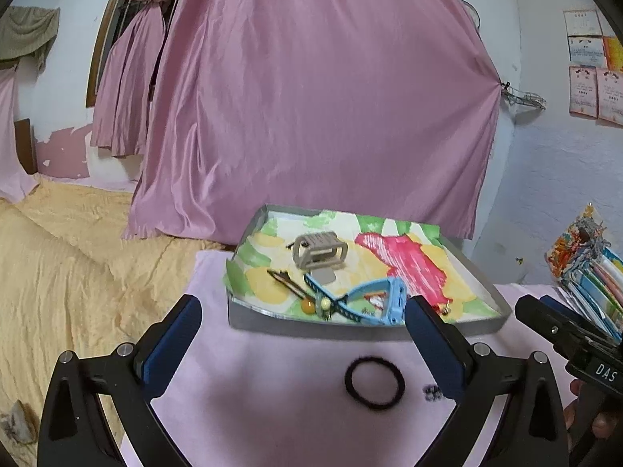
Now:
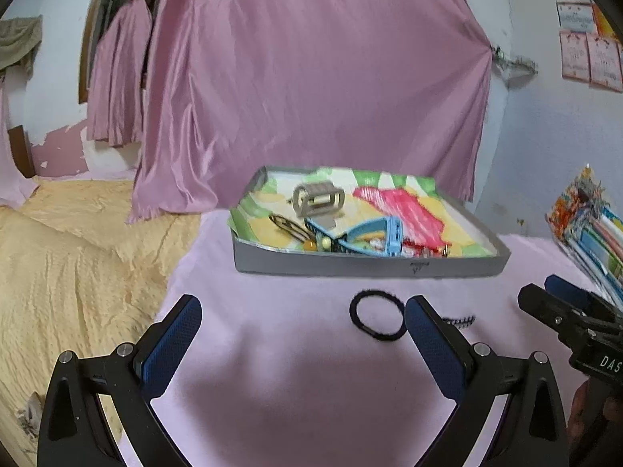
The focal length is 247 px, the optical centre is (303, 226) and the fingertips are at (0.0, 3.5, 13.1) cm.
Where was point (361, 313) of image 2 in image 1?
[357, 382]
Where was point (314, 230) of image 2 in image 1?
[314, 288]
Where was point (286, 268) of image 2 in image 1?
[281, 330]
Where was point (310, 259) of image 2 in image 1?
[307, 325]
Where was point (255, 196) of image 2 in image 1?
[253, 240]
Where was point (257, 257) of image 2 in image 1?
[251, 317]
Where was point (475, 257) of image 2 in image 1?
[476, 319]
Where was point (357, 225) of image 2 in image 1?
[359, 286]
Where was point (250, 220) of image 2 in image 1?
[246, 270]
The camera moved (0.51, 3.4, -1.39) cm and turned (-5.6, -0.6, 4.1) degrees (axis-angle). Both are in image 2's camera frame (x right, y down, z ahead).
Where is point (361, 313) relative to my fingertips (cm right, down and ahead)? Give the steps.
Match in image 1: (357, 382)
Lens distortion: too large to triangulate
Estimated depth ≈ 20.1 cm
Right of the camera ≈ 5.1 cm
Down from the camera ≈ 7.6 cm
Offset = (right, down, depth) − fingertips = (5.1, 7.6, 20.1) − (0.0, 3.5, 13.1) = (5.1, 4.1, 7.0) cm
Would closing now pinch that exact spot? no
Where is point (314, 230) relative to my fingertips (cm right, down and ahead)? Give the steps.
Match in image 1: (314, 288)
Lens distortion: small
Corrected for the turn = (314, 288) rotated by (5.6, 0.6, -4.1) degrees = (320, 262)
Shift in y = 262 − 230 = 32 px
Pixels from centre = 262 − 226 = 36 px
Depth = (focal length × move down − pixels from centre × move ahead) / shift = (247 × 3.4 − 36 × (-1.39)) / 32 = (839.8 − (-50.04)) / 32 = 889.84 / 32 = 27.8 cm
Right of the camera = (x − centre x) × depth / focal length = (314 − 303) × 27.8 / 247 = 1.2 cm
Down from the camera = (y − centre y) × depth / focal length = (230 − 226) × 27.8 / 247 = 0.5 cm
Offset = (right, down, depth) − fingertips = (1.2, 0.5, 27.8) − (0.0, 3.5, 13.1) = (1.2, -3.0, 14.7) cm
Would closing now pinch that exact spot? no
